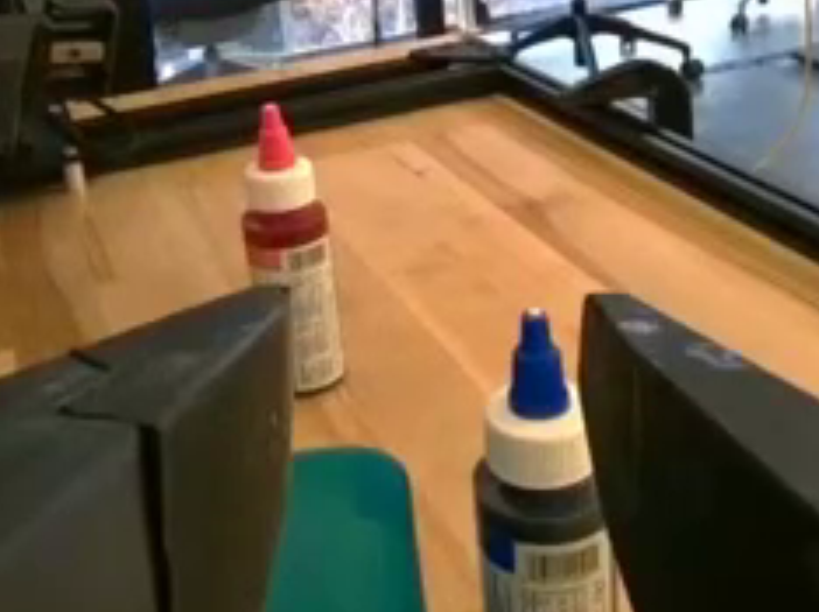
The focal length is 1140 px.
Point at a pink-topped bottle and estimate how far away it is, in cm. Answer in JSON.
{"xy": [288, 215], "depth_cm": 44.4}
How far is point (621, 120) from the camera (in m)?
0.703
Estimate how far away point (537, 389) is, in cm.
26.9
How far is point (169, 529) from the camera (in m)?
0.065
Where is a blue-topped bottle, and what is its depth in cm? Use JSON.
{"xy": [544, 543], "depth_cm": 26.9}
